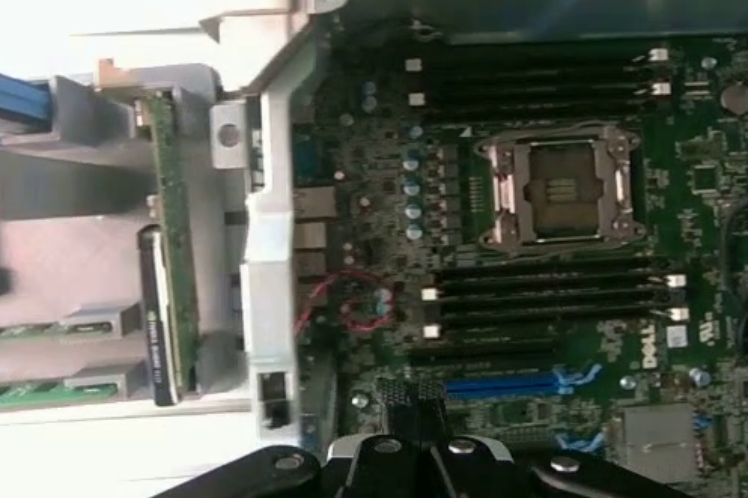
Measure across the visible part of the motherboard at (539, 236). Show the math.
Physical span ≈ 24.6 cm
Endpoints: (539, 45), (541, 445)
Apparent span = sqrt((541 - 539)^2 + (445 - 45)^2) = 400 px
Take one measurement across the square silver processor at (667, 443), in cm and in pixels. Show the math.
Physical span ≈ 4.4 cm
Endpoints: (621, 447), (694, 442)
Apparent span = sqrt((694 - 621)^2 + (447 - 442)^2) = 73 px
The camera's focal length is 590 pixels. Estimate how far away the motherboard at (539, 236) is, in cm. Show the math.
Depth = focal length * physical span / apparent span = 590 * 24.6 / 400 = 36.3 cm
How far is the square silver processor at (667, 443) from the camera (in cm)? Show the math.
Depth = focal length * physical span / apparent span = 590 * 4.4 / 73 = 35.6 cm
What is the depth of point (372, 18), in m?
0.297
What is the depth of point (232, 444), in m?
0.371
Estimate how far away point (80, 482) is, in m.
0.369
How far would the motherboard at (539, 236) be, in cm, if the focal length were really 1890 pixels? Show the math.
Depth = focal length * physical span / apparent span = 1890 * 24.6 / 400 = 116.2 cm
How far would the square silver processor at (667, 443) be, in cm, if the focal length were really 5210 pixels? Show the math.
Depth = focal length * physical span / apparent span = 5210 * 4.4 / 73 = 314.0 cm
